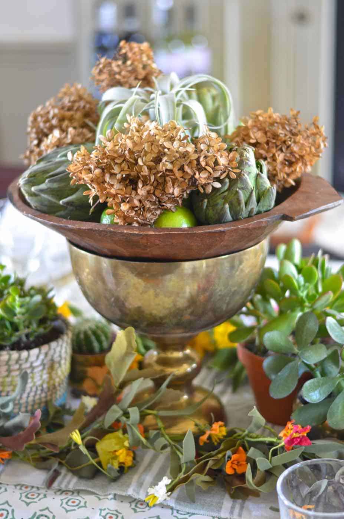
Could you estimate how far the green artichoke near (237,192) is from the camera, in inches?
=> around 39.9 in
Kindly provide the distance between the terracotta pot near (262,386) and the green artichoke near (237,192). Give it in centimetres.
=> around 28.5 cm
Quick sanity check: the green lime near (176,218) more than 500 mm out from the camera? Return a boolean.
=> true
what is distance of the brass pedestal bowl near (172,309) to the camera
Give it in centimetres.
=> around 105.7 cm
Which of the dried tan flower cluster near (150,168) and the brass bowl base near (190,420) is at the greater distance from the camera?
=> the brass bowl base
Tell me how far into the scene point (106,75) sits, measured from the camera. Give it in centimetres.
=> around 123.4 cm
